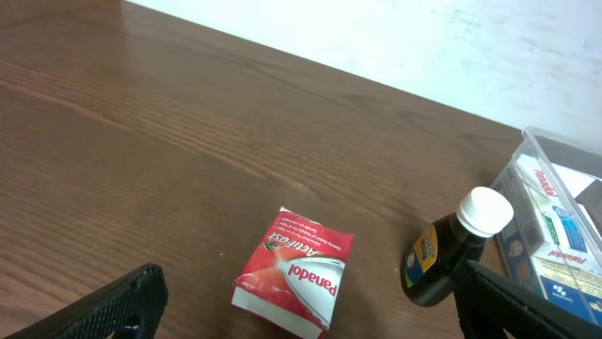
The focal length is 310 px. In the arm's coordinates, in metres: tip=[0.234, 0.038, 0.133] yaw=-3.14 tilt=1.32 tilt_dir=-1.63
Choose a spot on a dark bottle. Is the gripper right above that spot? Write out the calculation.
Dark bottle: pixel (451, 254)
Where the gripper would land: below the picture
Error right in the picture ≈ 0.130 m
Error up in the picture ≈ 0.079 m
Picture right, in the arm's axes = (cos(yaw), sin(yaw)) = (cos(-3.14), sin(-3.14)) = (-1.000, -0.002)
Picture up, in the arm's axes = (-sin(yaw), cos(yaw)) = (0.002, -1.000)
Move = error right · picture right + error up · picture up = 0.130 · (-1.000, -0.002) + 0.079 · (0.002, -1.000) = (-0.130, -0.079) m
Target = tip + move = (0.234, 0.038) + (-0.130, -0.079) = (0.104, -0.041) m
Distance to move = √((-0.130)² + (-0.079)²) = 0.152 m
Lined up (within 0.02 m)? 0.152 ≥ 0.02, so no
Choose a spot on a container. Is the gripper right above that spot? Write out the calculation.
Container: pixel (540, 141)
Where the gripper would land: below the picture
Error right in the picture ≈ 0.292 m
Error up in the picture ≈ 0.237 m
Picture right, in the arm's axes = (cos(yaw), sin(yaw)) = (cos(-3.14), sin(-3.14)) = (-1.000, -0.002)
Picture up, in the arm's axes = (-sin(yaw), cos(yaw)) = (0.002, -1.000)
Move = error right · picture right + error up · picture up = 0.292 · (-1.000, -0.002) + 0.237 · (0.002, -1.000) = (-0.292, -0.238) m
Target = tip + move = (0.234, 0.038) + (-0.292, -0.238) = (-0.058, -0.200) m
Distance to move = √((-0.292)² + (-0.238)²) = 0.377 m
Lined up (within 0.02 m)? 0.377 ≥ 0.02, so no
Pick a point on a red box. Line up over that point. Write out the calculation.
Red box: pixel (293, 273)
Where the gripper would land: below the picture
Error right in the picture ≈ 0.020 m
Error up in the picture ≈ 0.069 m
Picture right, in the arm's axes = (cos(yaw), sin(yaw)) = (cos(-3.14), sin(-3.14)) = (-1.000, -0.002)
Picture up, in the arm's axes = (-sin(yaw), cos(yaw)) = (0.002, -1.000)
Move = error right · picture right + error up · picture up = 0.020 · (-1.000, -0.002) + 0.069 · (0.002, -1.000) = (-0.020, -0.069) m
Target = tip + move = (0.234, 0.038) + (-0.020, -0.069) = (0.214, -0.031) m
Distance to move = √((-0.020)² + (-0.069)²) = 0.072 m
Already lined up (within 0.02 m)? 0.072 ≥ 0.02, so no
